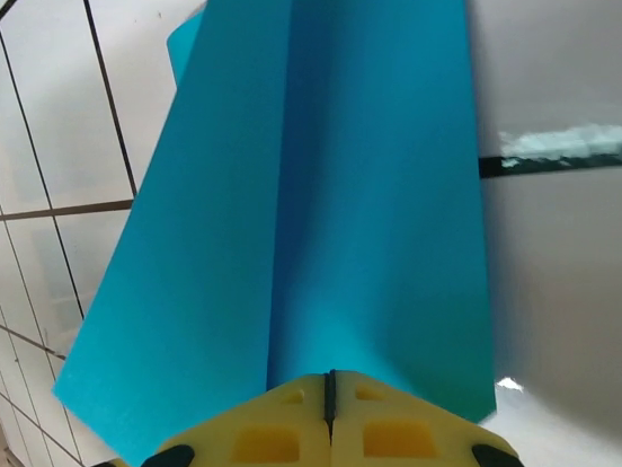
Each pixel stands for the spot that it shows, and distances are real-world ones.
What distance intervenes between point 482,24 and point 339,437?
0.240 ft

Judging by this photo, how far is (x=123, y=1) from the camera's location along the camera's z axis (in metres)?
0.149

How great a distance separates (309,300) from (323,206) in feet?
0.080

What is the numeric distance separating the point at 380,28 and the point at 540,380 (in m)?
0.078

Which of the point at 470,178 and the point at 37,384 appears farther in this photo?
the point at 37,384

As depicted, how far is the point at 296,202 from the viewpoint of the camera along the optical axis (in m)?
0.111

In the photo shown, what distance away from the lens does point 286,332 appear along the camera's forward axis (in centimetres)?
11.9

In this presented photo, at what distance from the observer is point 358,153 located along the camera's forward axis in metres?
0.097

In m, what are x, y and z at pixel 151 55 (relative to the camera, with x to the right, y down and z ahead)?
(-0.052, -0.058, 0.146)

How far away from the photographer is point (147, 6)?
0.141m

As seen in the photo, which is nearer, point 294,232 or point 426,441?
point 426,441

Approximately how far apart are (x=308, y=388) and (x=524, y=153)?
58 millimetres

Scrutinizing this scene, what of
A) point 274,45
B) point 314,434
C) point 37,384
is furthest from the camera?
point 37,384

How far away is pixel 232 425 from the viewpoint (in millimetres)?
70

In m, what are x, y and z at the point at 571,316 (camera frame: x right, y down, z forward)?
(0.048, 0.015, 0.081)

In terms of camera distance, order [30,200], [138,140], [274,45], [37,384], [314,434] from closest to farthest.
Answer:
[314,434]
[274,45]
[138,140]
[30,200]
[37,384]

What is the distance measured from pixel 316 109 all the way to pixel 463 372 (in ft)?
0.219

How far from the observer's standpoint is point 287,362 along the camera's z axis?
4.75 inches

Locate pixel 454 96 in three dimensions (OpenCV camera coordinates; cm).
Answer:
(2.7, -2.6, 8.2)

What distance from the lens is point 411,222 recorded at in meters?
0.091

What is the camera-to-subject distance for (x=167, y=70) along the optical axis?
5.62 inches

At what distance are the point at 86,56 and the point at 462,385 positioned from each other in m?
0.177

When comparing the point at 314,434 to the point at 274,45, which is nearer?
the point at 314,434
